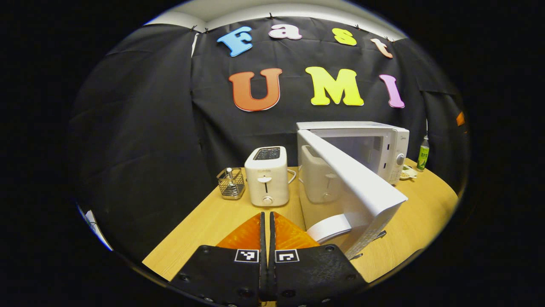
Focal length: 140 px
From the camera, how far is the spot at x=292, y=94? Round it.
It's about 0.65 metres away.
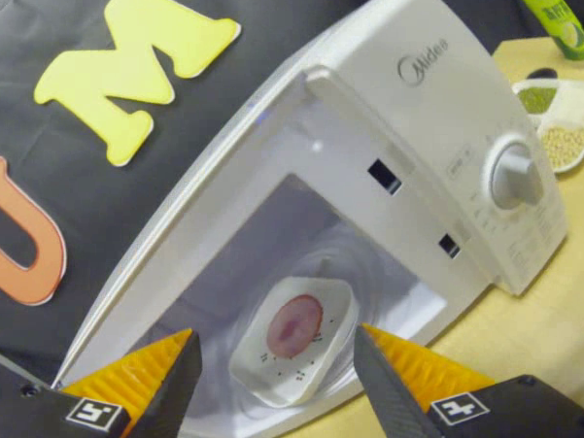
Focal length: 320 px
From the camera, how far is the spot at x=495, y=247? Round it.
It's about 0.17 metres away.
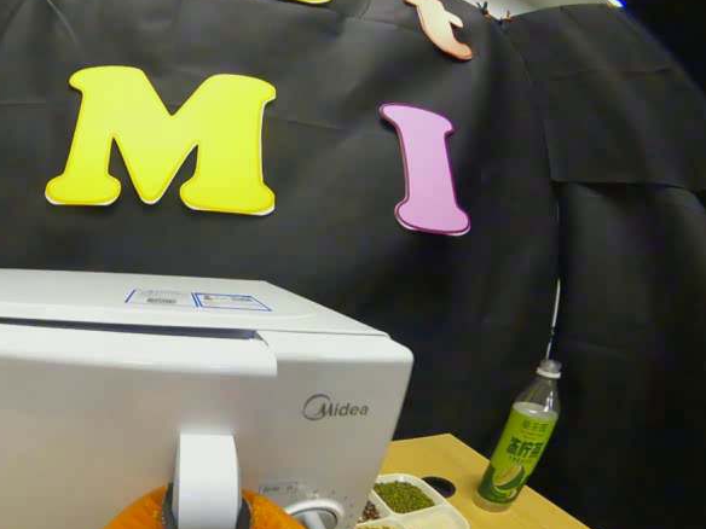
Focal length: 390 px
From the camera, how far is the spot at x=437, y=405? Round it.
It's about 0.67 metres away.
